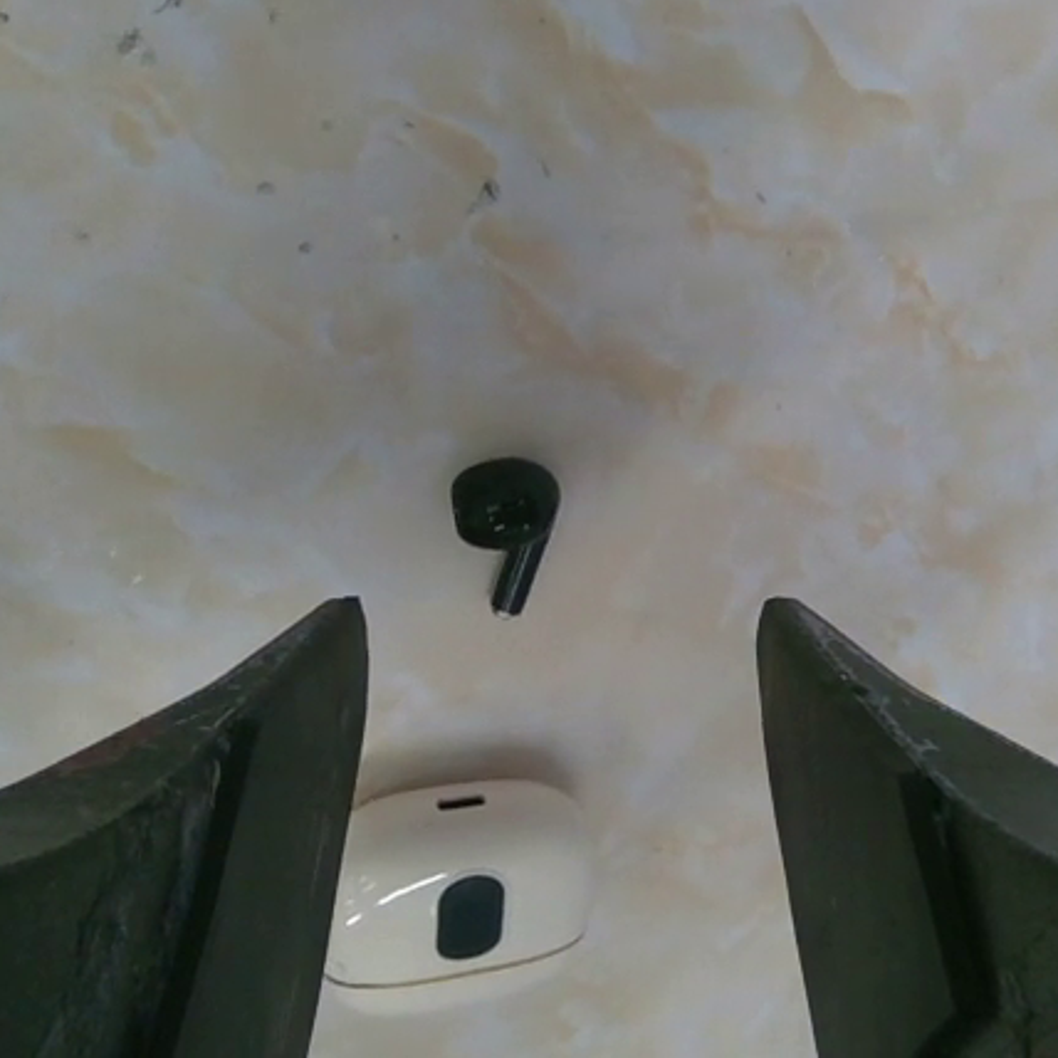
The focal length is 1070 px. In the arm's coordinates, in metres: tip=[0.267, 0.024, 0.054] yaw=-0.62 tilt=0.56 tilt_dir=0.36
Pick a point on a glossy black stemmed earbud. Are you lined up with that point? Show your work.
Glossy black stemmed earbud: at (503, 520)
Going straight down, the gripper lands at: (500, 520)
Gap right in the image ~ 0.000 m
Gap up in the image ~ 0.000 m
Image right, in the arm's axes = (cos(yaw), sin(yaw)) = (cos(-0.62), sin(-0.62)) = (0.814, -0.581)
Image up, in the arm's axes = (-sin(yaw), cos(yaw)) = (0.581, 0.814)
Move = gap right * image right + gap up * image up = 0.000 * (0.814, -0.581) + 0.000 * (0.581, 0.814) = (0.000, 0.000) m
Goal = tip + move = (0.267, 0.024) + (0.000, 0.000) = (0.267, 0.024) m
Length of the move = sqrt(0.000**2 + 0.000**2) = 0.000 m
Lined up (within 0.02 m)? 0.000 < 0.02, so yes
